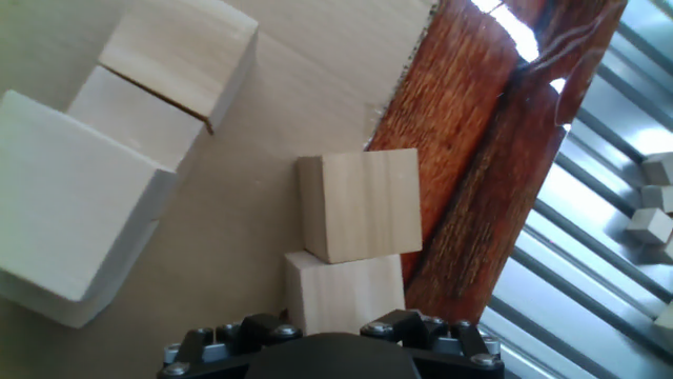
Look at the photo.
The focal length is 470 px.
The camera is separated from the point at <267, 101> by 314 mm.
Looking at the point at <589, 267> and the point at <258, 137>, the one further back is the point at <589, 267>.
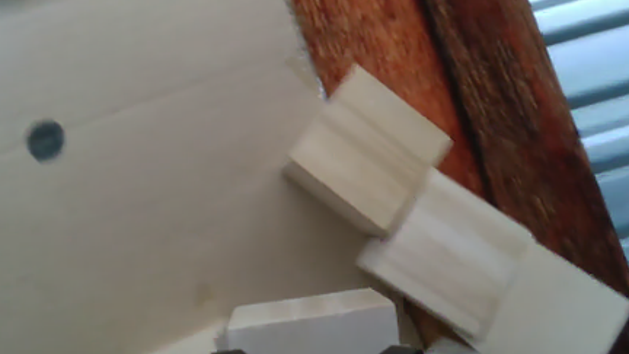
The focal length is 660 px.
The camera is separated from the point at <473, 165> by 384 mm.
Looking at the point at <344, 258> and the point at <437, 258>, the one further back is the point at <344, 258>.
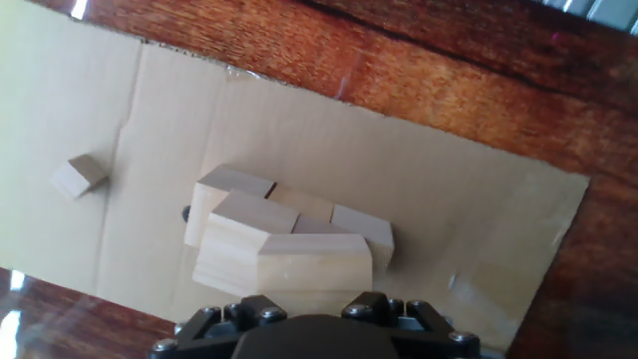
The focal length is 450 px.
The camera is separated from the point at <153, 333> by 519 mm.
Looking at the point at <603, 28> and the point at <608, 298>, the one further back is the point at <608, 298>.
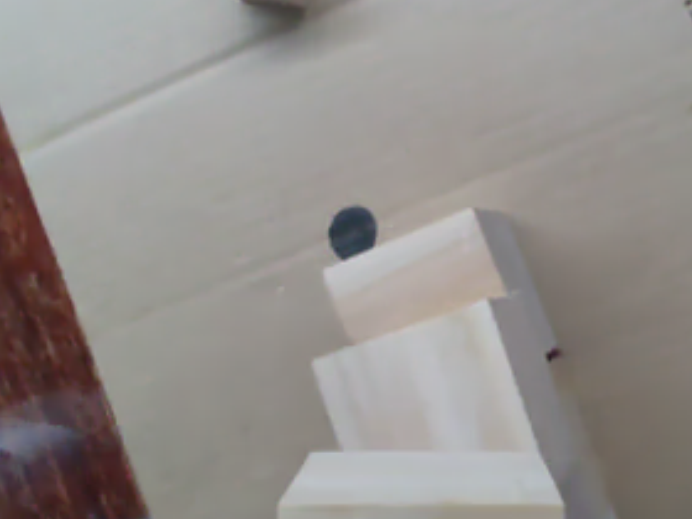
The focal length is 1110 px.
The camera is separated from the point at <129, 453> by 499 mm.
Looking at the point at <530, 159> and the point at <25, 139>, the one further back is the point at <25, 139>.
